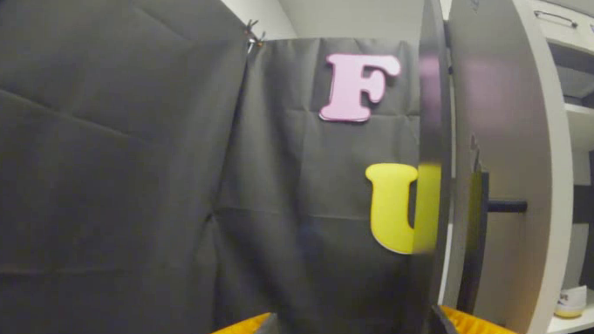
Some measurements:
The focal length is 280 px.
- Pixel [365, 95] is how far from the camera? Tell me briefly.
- Looks like 102.2cm.
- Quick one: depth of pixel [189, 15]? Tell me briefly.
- Roughly 78.7cm from the viewpoint.
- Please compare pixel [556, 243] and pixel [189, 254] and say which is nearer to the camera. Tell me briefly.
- Closer: pixel [556, 243]
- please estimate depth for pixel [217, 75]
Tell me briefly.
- The depth is 97.5cm.
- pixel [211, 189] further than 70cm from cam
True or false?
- True.
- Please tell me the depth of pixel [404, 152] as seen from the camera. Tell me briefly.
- Around 92.0cm.
